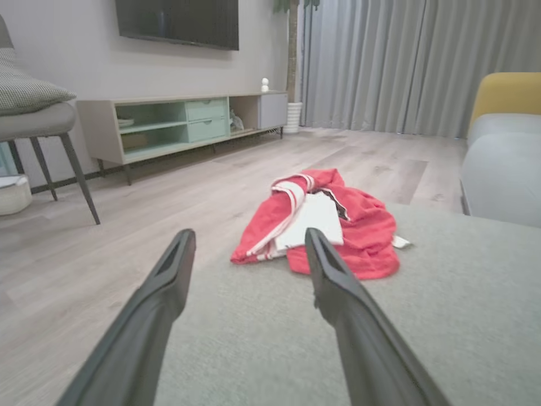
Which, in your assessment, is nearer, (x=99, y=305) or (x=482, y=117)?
(x=99, y=305)

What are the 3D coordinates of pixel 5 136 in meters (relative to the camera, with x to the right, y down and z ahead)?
(-0.908, -0.231, 0.862)

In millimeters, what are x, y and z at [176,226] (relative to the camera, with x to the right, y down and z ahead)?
(-416, 106, 1195)

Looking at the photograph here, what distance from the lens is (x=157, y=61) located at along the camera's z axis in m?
2.04

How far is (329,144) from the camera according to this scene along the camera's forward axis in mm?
2873

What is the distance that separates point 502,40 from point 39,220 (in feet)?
13.49

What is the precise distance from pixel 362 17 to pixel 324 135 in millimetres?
1462

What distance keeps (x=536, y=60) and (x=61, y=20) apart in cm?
395.7

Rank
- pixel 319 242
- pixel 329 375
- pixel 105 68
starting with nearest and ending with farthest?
pixel 319 242 → pixel 329 375 → pixel 105 68

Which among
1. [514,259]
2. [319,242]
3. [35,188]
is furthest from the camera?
[35,188]

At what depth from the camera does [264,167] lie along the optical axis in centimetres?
207.5

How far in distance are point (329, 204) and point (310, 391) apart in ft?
0.65

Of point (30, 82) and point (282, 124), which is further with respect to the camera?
point (282, 124)

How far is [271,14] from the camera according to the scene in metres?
3.08

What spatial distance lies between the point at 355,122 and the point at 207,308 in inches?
150.82

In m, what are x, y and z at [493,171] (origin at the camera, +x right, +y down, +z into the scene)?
(0.739, -0.105, 0.958)

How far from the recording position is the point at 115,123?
1489 millimetres

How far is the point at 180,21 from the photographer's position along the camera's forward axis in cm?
202.2

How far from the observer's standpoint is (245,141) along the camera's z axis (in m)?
2.99

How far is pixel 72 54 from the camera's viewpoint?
1.55 m

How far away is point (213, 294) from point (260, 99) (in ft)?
8.45

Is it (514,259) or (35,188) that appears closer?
(514,259)

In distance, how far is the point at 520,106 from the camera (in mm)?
2286
